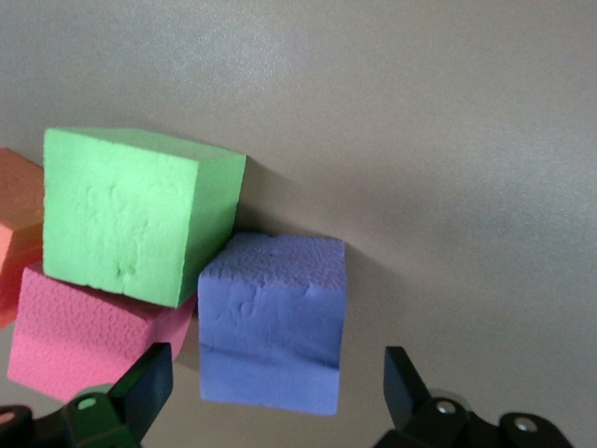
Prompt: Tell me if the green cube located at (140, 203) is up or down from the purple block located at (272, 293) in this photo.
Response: up

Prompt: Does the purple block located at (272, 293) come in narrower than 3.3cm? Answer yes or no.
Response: no

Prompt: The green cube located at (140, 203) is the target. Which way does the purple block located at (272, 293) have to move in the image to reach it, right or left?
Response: left

